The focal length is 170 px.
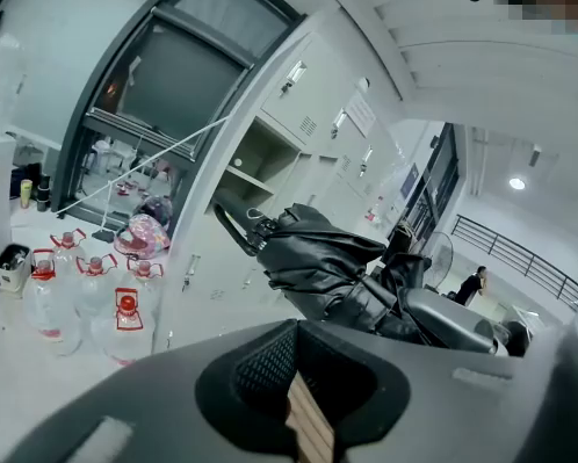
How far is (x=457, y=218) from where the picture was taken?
3.970m

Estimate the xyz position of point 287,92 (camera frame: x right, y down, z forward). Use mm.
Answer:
(-10, -538, 577)

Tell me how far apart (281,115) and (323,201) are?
455 mm

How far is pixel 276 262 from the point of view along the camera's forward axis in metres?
0.150

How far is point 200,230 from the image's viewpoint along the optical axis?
0.646 m

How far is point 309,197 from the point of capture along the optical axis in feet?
1.981

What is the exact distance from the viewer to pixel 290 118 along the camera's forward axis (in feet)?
2.078

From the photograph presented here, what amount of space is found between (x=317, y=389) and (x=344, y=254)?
3.88 inches

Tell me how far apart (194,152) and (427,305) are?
1388 millimetres

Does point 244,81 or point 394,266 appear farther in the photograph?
point 244,81

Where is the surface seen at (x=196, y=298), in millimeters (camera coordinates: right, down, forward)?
(-449, 323, 760)

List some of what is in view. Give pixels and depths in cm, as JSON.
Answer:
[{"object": "umbrella", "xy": [311, 259], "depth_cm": 13.5}]

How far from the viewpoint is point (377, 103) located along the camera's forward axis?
1.311 meters

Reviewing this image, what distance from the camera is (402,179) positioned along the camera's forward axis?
198.0cm

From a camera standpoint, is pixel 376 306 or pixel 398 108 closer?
pixel 376 306

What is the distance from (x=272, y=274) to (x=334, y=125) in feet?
2.691

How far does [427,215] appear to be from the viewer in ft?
12.389

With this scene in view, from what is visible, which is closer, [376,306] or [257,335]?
[257,335]
